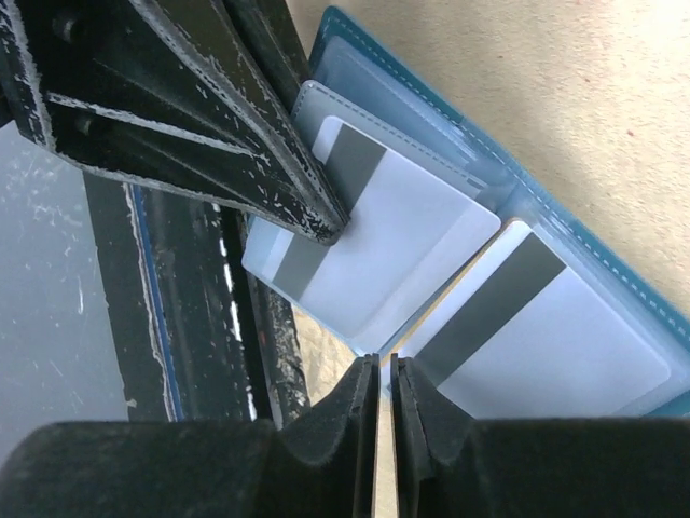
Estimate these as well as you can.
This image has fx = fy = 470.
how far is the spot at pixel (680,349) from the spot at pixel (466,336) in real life About 57 millimeters
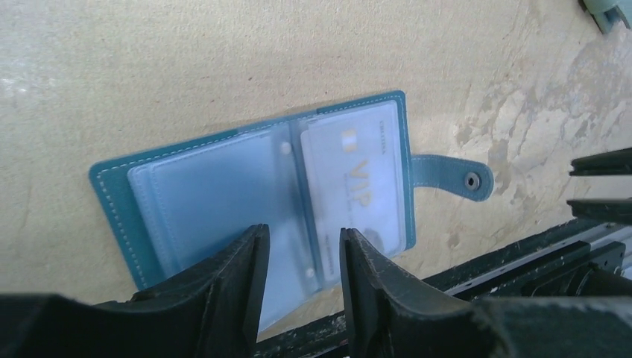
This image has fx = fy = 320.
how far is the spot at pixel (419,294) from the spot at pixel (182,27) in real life About 131 millimeters
